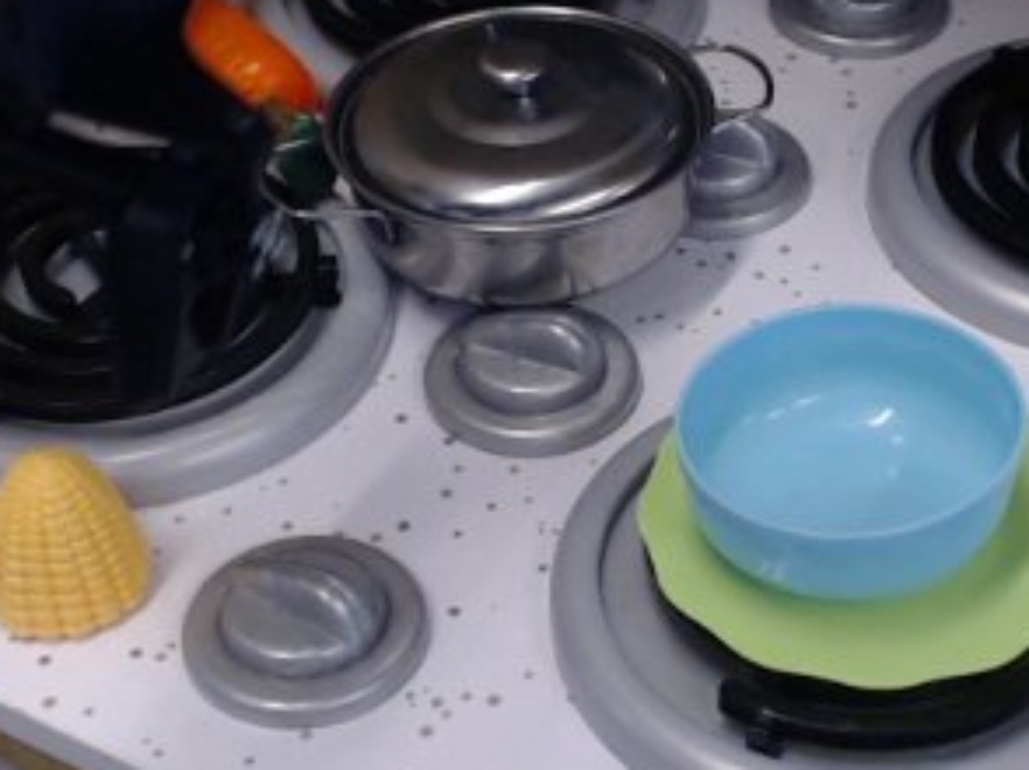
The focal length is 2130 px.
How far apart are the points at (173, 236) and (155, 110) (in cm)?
2.2
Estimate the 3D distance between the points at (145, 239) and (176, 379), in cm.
3.4
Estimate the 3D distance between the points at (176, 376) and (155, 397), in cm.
0.7
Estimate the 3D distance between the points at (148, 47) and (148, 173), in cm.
2.3
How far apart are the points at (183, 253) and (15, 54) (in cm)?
4.4
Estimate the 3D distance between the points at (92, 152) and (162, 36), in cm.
2.5
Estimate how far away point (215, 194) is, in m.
0.384
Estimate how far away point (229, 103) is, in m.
0.376
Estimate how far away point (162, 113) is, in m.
0.372
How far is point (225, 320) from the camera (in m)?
0.420
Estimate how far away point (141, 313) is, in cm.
39.3
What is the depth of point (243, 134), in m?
0.370
